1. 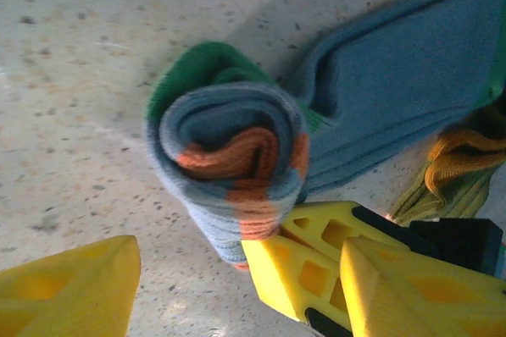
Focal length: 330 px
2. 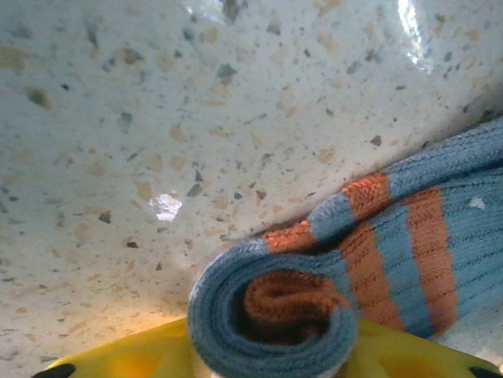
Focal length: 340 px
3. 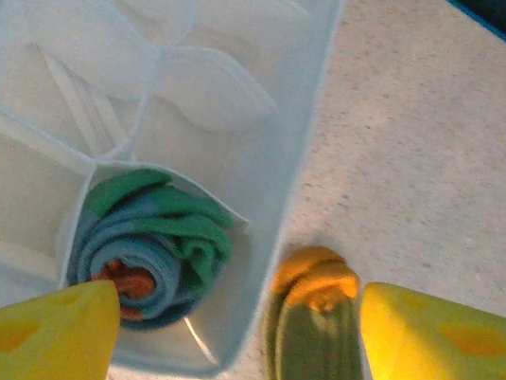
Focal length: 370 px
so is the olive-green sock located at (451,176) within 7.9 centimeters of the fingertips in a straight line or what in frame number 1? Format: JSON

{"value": false}

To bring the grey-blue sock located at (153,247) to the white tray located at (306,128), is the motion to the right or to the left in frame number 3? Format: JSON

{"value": "right"}

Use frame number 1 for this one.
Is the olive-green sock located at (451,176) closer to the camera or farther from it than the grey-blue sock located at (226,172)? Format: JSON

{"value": "farther"}

